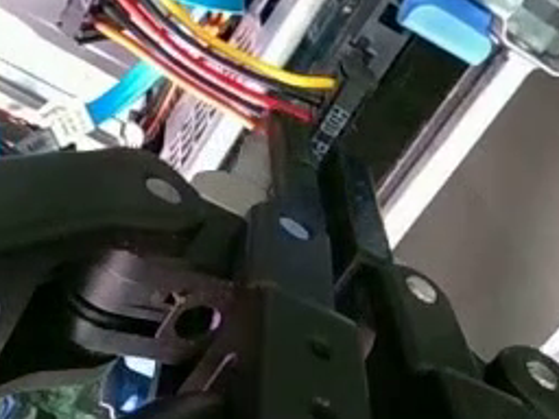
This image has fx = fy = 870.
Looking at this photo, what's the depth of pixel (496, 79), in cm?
16.5
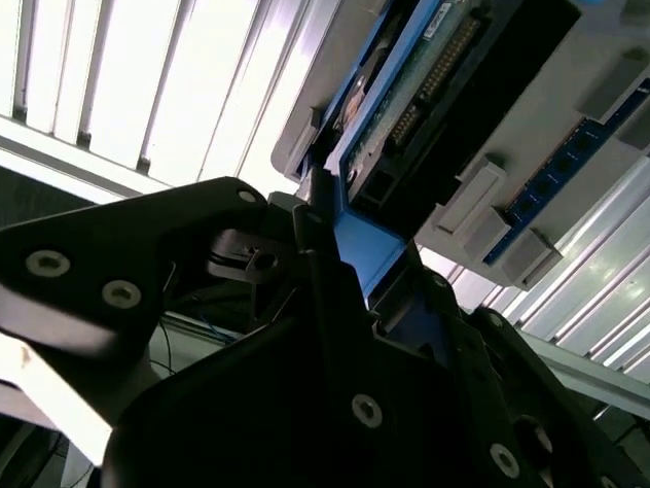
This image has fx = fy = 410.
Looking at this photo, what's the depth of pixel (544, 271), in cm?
27.9
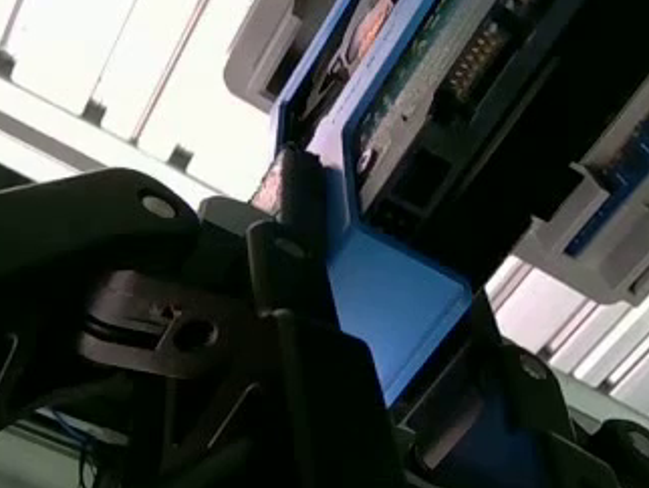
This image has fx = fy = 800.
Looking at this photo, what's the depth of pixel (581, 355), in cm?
38.8
